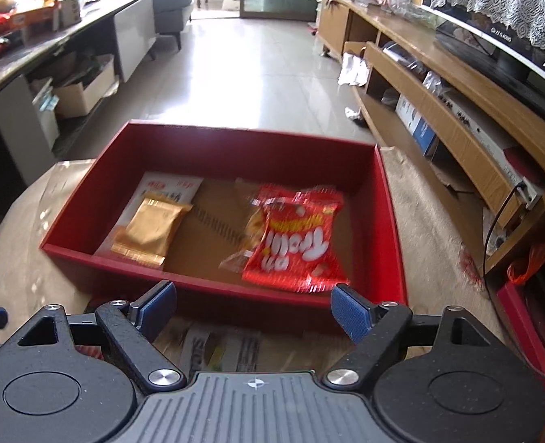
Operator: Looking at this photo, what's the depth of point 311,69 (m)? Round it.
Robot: approximately 1.33 meters
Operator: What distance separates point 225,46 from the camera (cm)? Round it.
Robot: approximately 151 centimeters
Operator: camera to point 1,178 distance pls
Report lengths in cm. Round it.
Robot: approximately 39 centimeters
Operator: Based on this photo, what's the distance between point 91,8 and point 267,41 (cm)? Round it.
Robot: approximately 110 centimeters
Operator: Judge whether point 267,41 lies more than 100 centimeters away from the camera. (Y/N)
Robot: Y
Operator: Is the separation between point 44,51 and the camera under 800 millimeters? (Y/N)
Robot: Y
